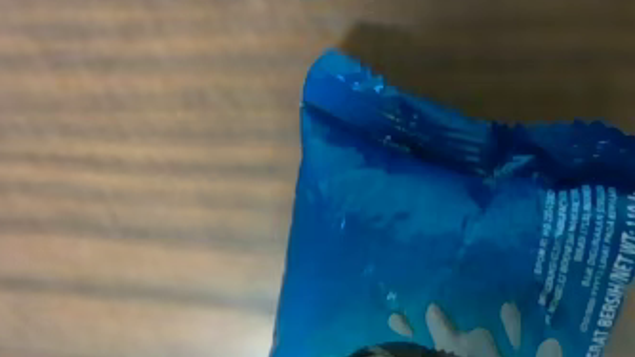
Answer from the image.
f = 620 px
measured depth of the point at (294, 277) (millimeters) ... 101
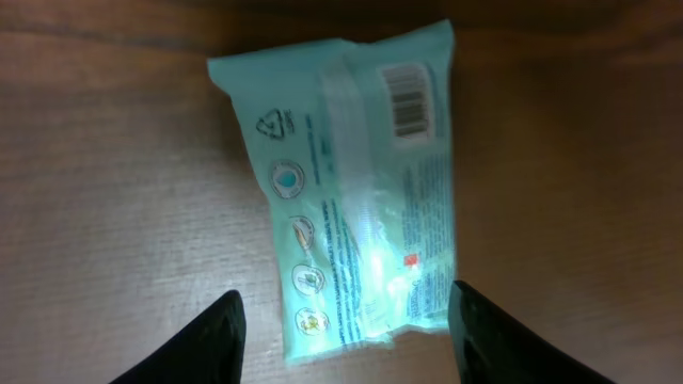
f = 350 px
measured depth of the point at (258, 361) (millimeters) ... 157
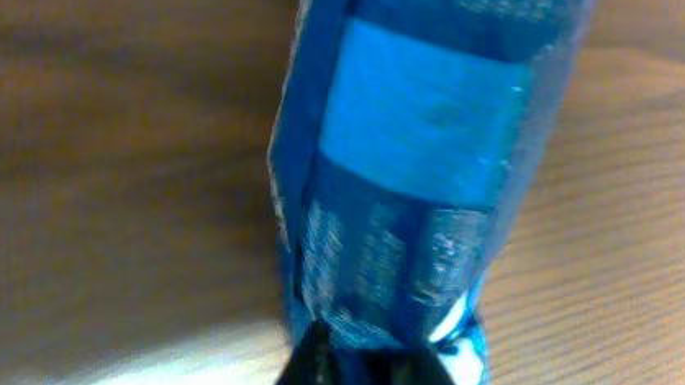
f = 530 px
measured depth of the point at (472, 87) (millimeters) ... 66
